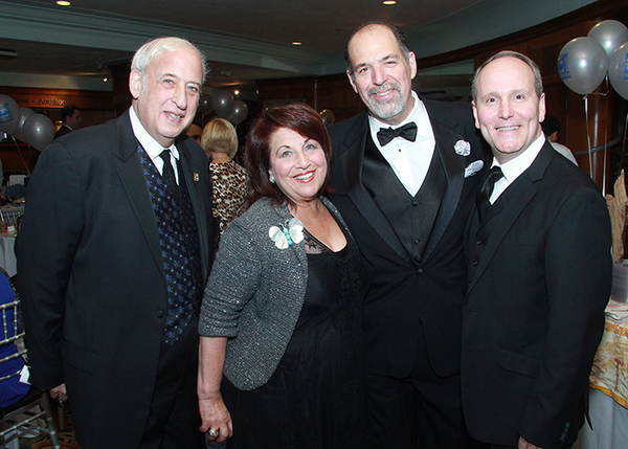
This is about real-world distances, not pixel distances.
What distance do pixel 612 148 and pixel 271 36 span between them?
6.04m

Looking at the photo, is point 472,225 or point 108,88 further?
point 108,88

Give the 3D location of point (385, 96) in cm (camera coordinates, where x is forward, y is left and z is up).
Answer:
(196, -30, 53)

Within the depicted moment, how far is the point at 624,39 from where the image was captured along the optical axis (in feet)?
13.5

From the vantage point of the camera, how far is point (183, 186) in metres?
1.82

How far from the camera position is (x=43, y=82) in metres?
11.8

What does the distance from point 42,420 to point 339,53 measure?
9.36 m

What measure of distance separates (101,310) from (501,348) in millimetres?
1298

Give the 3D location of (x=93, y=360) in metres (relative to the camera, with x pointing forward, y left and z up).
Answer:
(1.56, 0.72, -0.45)

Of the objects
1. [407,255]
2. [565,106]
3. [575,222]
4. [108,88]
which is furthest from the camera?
[108,88]

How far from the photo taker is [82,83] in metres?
12.5

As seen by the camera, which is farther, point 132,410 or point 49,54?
point 49,54

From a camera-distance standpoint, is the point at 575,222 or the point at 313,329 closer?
the point at 575,222

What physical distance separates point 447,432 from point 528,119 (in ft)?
4.13

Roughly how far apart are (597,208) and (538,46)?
5844 millimetres

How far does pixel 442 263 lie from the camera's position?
6.05ft

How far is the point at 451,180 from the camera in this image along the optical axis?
6.05 ft

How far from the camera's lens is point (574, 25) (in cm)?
562

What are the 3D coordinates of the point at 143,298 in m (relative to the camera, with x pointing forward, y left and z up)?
(1.57, 0.56, -0.25)

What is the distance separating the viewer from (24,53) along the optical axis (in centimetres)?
874

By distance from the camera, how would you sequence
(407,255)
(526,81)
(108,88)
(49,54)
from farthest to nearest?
(108,88), (49,54), (407,255), (526,81)

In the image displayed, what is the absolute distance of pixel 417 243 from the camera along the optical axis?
1868mm

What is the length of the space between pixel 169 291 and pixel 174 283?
3cm
